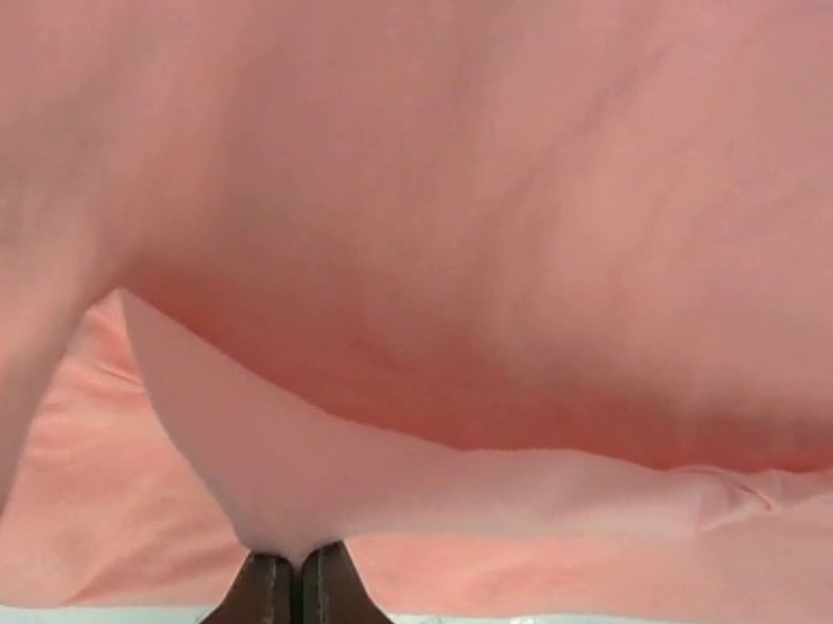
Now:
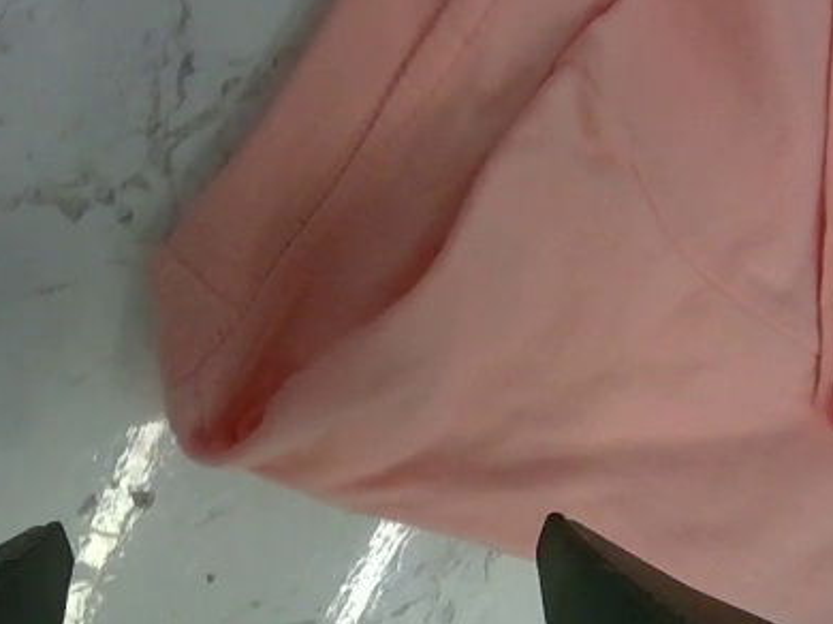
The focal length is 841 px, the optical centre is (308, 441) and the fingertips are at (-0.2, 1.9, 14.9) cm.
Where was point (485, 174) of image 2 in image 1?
[30, 429]
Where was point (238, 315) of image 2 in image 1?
out of view
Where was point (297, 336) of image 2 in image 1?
out of view
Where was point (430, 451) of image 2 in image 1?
[110, 568]
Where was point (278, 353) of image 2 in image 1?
out of view
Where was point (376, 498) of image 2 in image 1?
[103, 606]
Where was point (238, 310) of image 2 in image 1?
out of view
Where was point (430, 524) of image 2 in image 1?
[158, 602]
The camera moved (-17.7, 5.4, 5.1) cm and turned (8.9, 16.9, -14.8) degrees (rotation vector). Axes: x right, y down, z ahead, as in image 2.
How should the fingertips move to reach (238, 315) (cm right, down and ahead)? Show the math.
In image 1: out of view, so can't triangulate
Depth: about 16.8 cm
Right of the camera = (x - centre x) * depth / focal length = (238 - 308) * 16.8 / 841 = -1.4 cm
Down from the camera = (y - centre y) * depth / focal length = (315 - 441) * 16.8 / 841 = -2.5 cm
Offset = (right, down, depth) - fingertips = (-1.4, -2.5, 16.8) - (-0.2, 1.9, 14.9) = (-1.2, -4.4, 1.9) cm
Would the fingertips close on that exact spot? no
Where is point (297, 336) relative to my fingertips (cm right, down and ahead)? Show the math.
In image 1: out of view, so can't triangulate
Depth: about 17.4 cm
Right of the camera = (x - centre x) * depth / focal length = (297 - 308) * 17.4 / 841 = -0.2 cm
Down from the camera = (y - centre y) * depth / focal length = (336 - 441) * 17.4 / 841 = -2.2 cm
Offset = (right, down, depth) - fingertips = (-0.2, -2.2, 17.4) - (-0.2, 1.9, 14.9) = (0.0, -4.1, 2.5) cm
Would the fingertips close on that exact spot? no
